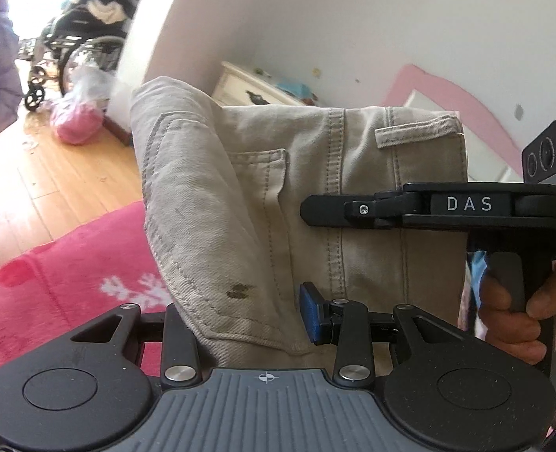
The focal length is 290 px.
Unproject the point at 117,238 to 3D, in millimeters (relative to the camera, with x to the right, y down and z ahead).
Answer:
(-183, 16, 302)

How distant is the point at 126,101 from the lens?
1.227 meters

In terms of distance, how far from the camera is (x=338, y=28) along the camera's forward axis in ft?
4.425

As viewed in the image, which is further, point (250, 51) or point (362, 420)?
point (250, 51)

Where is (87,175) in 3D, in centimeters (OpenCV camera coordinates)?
(-78.8, -20.5, 103.2)

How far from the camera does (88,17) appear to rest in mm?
971

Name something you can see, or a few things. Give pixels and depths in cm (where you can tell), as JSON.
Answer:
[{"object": "wheelchair", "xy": [82, 39], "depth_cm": 103.4}, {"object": "pink floral blanket", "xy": [70, 275], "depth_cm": 24.0}, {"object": "wooden floor", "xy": [50, 180], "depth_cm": 90.1}, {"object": "beige trousers", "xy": [267, 196]}]

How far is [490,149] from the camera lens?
113.8 centimetres

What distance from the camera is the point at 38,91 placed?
1118 mm

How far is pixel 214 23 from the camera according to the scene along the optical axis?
3.870 ft

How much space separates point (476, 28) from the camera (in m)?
0.994

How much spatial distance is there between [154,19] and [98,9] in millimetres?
348

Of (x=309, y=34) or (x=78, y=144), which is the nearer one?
(x=78, y=144)

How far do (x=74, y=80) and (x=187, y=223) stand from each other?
1539 millimetres

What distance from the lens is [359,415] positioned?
0.046m

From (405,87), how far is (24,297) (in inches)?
61.79

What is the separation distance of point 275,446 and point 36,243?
3.306ft
